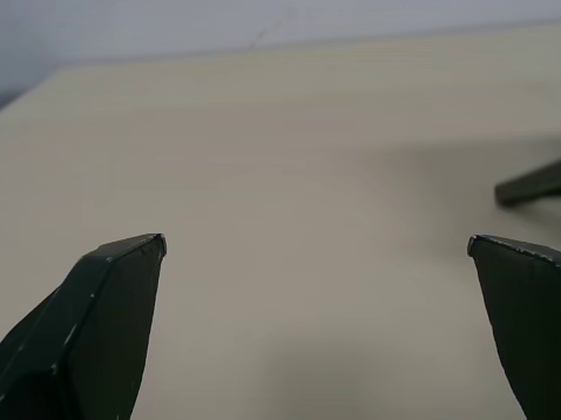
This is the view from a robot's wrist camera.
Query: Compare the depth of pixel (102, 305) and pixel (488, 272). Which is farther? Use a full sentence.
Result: Of pixel (102, 305) and pixel (488, 272), the more remote from the camera is pixel (488, 272).
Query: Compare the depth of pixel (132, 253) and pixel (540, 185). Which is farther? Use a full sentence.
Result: Of pixel (132, 253) and pixel (540, 185), the more remote from the camera is pixel (540, 185).
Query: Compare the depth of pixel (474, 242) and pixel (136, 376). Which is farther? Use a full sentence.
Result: Of pixel (474, 242) and pixel (136, 376), the more remote from the camera is pixel (474, 242).
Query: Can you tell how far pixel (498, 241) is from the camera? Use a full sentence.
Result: From the look of it, pixel (498, 241) is 94 mm from the camera.
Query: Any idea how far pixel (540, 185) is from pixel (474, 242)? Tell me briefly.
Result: Straight-line distance, pixel (540, 185) to pixel (474, 242): 166 mm.
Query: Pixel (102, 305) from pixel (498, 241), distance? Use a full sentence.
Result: The distance separating pixel (102, 305) and pixel (498, 241) is roughly 76 mm.
